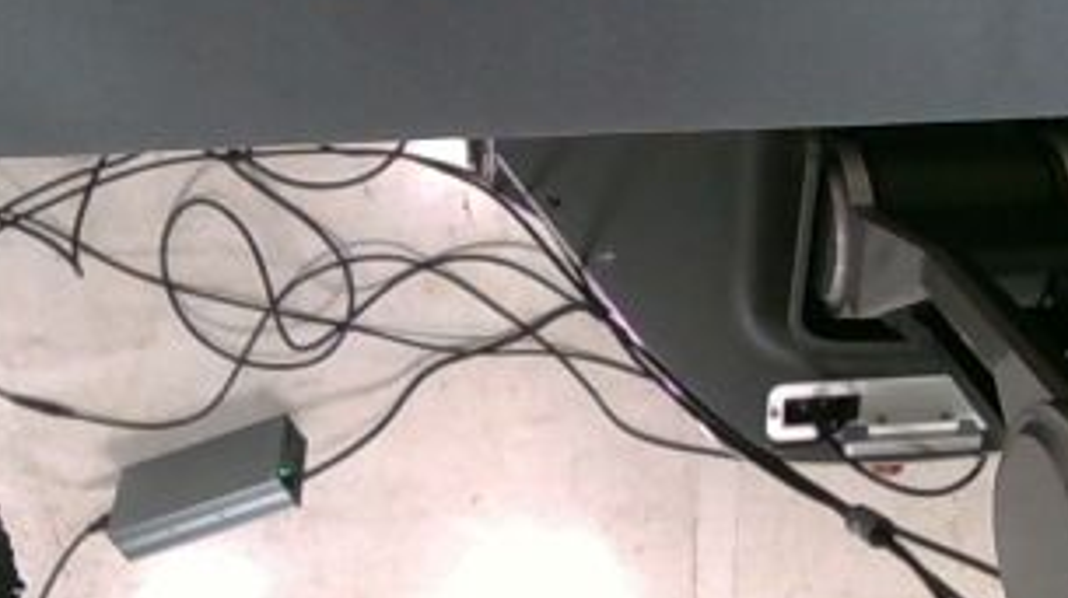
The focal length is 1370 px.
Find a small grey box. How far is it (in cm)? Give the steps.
Location: (232, 480)
Opposite edges: (109, 520), (302, 455)
Apparent span = √((302 − 109)² + (520 − 455)²) = 204 px
True span ≈ 22.0 cm
Distance from the camera = focal length × true span / apparent span = 1370 × 22.0 / 204 = 147.7 cm
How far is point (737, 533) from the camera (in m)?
1.599
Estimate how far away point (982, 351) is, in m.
0.719
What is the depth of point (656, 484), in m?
1.546
